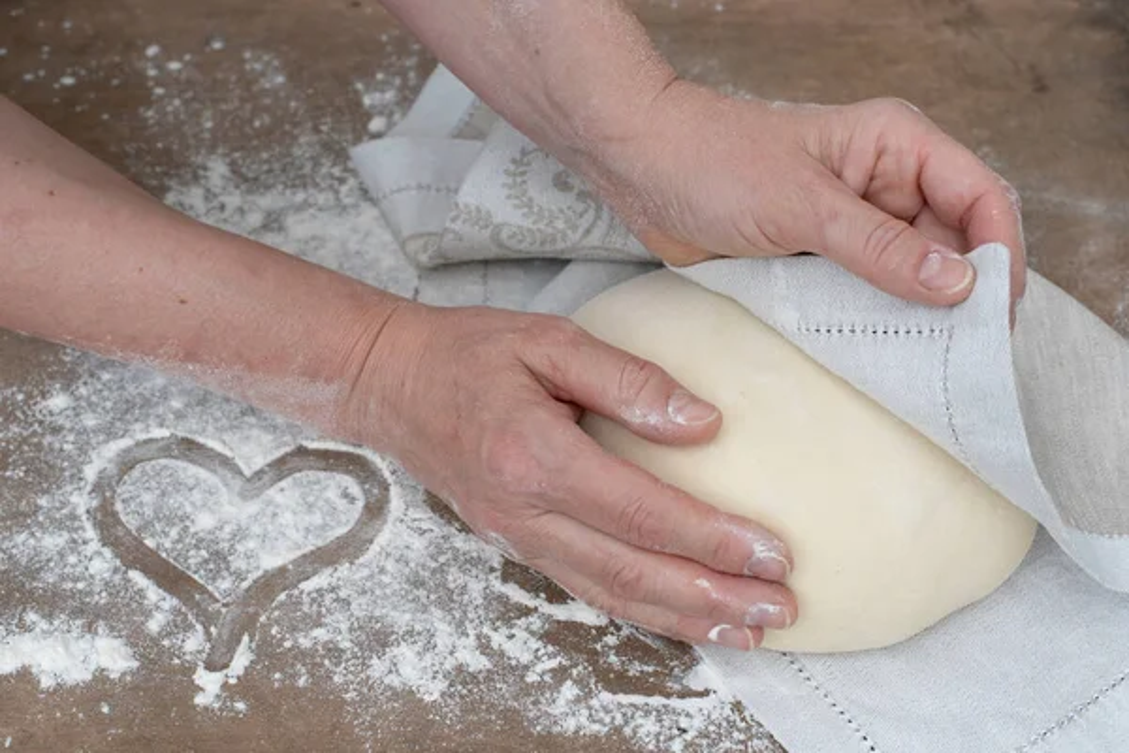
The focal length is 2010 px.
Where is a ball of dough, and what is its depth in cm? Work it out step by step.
Location: (811, 471)
Endpoints: (604, 294), (969, 603)
Apparent span = sqrt((969 - 604)^2 + (603 - 294)^2) = 478 px
Real span: about 18.5 cm
Depth = focal length * real span / apparent span = 2010 * 18.5 / 478 = 77.8 cm
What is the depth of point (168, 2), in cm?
106.4
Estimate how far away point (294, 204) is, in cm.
97.2
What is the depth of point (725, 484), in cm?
77.2
